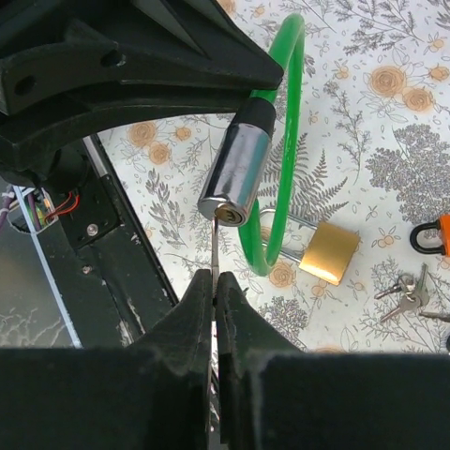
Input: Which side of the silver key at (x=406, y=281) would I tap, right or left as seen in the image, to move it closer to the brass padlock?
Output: right
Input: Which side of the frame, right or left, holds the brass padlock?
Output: right
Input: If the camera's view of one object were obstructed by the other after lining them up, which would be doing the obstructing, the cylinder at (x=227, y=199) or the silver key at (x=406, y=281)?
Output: the cylinder
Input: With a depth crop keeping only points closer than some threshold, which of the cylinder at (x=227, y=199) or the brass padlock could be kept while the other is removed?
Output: the cylinder
